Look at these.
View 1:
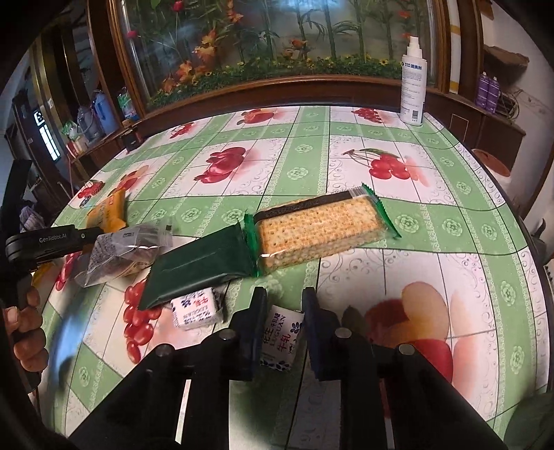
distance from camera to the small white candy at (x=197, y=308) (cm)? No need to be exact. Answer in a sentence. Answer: Looking through the camera, the small white candy at (x=197, y=308) is about 12 cm away.
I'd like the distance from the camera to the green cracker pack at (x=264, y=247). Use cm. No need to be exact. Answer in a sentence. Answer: The depth of the green cracker pack at (x=264, y=247) is 14 cm.
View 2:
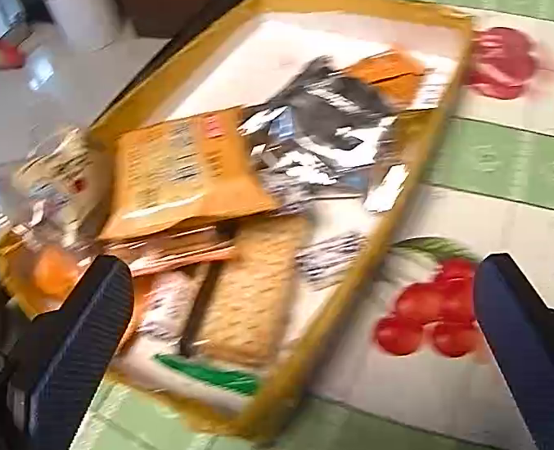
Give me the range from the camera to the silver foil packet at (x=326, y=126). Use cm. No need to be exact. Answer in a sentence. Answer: Along the camera's viewing axis, the silver foil packet at (x=326, y=126) is 26 cm out.
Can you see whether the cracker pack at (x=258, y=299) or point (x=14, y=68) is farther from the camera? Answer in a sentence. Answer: Of the cracker pack at (x=258, y=299) and point (x=14, y=68), the more distant from the viewpoint is point (x=14, y=68).
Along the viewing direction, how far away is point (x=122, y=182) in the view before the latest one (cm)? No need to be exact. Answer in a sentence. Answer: The photo places point (x=122, y=182) in the view before the latest one at a depth of 31 cm.
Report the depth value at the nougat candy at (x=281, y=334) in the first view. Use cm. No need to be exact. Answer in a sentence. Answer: From the lens, the nougat candy at (x=281, y=334) in the first view is about 10 cm away.
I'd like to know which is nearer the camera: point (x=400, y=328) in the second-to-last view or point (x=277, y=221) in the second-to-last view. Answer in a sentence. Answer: Depth-wise, of point (x=400, y=328) in the second-to-last view and point (x=277, y=221) in the second-to-last view, the nearer is point (x=400, y=328) in the second-to-last view.
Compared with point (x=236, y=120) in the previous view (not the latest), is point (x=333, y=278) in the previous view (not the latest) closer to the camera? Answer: Yep
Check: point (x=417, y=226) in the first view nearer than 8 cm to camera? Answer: Nope
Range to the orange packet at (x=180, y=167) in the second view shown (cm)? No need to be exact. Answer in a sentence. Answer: Looking through the camera, the orange packet at (x=180, y=167) in the second view shown is about 24 cm away.
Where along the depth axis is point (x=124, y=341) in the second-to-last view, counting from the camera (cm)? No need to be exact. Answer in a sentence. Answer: The estimated depth of point (x=124, y=341) in the second-to-last view from the camera is 12 cm.
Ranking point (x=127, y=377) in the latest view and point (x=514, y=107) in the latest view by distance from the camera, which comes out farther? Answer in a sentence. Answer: From the camera's viewpoint, the farther of point (x=127, y=377) in the latest view and point (x=514, y=107) in the latest view is point (x=514, y=107) in the latest view.
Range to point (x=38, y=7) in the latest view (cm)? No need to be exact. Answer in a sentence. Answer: Measured from the camera, point (x=38, y=7) in the latest view is 204 cm away.
